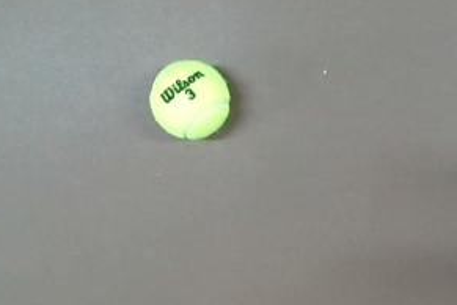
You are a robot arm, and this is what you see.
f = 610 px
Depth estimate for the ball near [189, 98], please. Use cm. roughly 50.4cm
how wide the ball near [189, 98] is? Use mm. roughly 67mm
